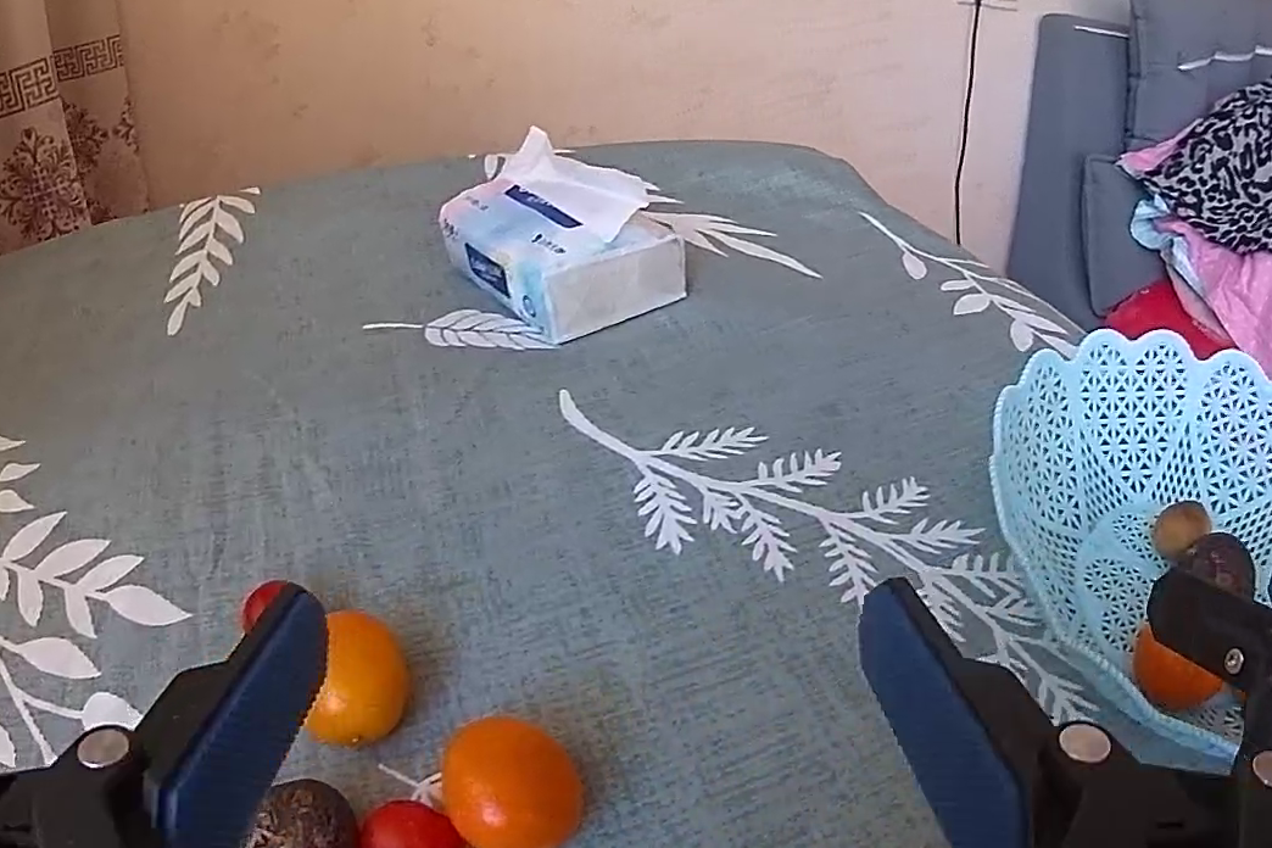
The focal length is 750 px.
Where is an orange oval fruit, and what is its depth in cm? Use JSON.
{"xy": [515, 798], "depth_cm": 16.8}
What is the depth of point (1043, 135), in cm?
132.0
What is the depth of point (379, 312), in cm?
41.8
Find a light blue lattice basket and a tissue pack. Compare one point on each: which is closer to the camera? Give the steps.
Light blue lattice basket: at (1119, 430), depth ~ 27.6 cm
Tissue pack: at (570, 277), depth ~ 37.2 cm
Compare the depths: 27.6 < 37.2
Answer: light blue lattice basket
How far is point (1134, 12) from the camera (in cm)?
107.2
